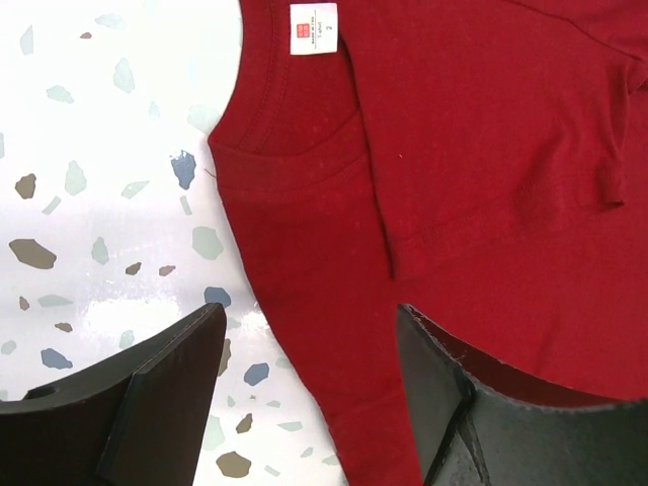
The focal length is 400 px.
Please tell me the depth of the red t-shirt at x=486, y=152 as seen from the camera. Report lengths in centimetres. -> 24.8
Does point x=326, y=127 appear closer to the camera than point x=557, y=341 in this picture? -> yes
I need to know which of point x=201, y=352 and point x=345, y=426 is farther from the camera. -> point x=345, y=426
Of point x=453, y=268 and point x=182, y=265, is the latter farther from the camera? -> no
Give me the range from the camera to point x=565, y=58. Report lengths in centimetres. -> 25.7
Distance, point x=326, y=127 to the red t-shirt at x=486, y=152, in centimetres? -> 10.4
